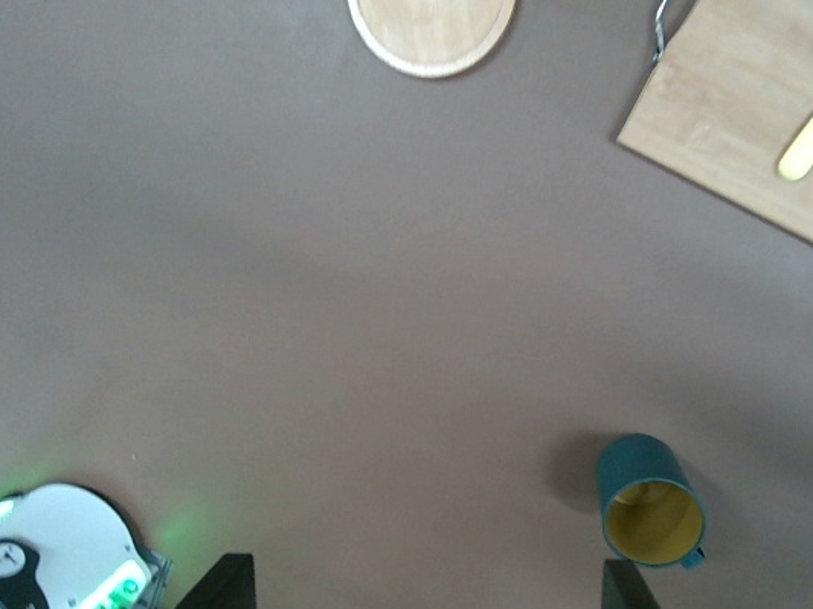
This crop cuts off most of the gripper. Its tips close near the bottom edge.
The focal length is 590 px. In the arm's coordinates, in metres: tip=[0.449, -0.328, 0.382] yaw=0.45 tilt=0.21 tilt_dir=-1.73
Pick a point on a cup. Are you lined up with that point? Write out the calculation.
Cup: pixel (653, 516)
Spot straight below the gripper: (507, 324)
Offset right in the picture ≈ 0.137 m
Offset up in the picture ≈ -0.175 m
Picture right, in the arm's axes = (cos(yaw), sin(yaw)) = (cos(0.45), sin(0.45)) = (0.900, 0.435)
Picture up, in the arm's axes = (-sin(yaw), cos(yaw)) = (-0.435, 0.900)
Move = offset right × picture right + offset up × picture up = 0.137 × (0.900, 0.435) + (-0.175) × (-0.435, 0.900) = (0.199, -0.098) m
New position = tip + move = (0.449, -0.328) + (0.199, -0.098) = (0.648, -0.426) m
Distance to move = √(0.199² + (-0.098)²) = 0.222 m
Lined up (within 0.02 m)? 0.222 ≥ 0.02, so no
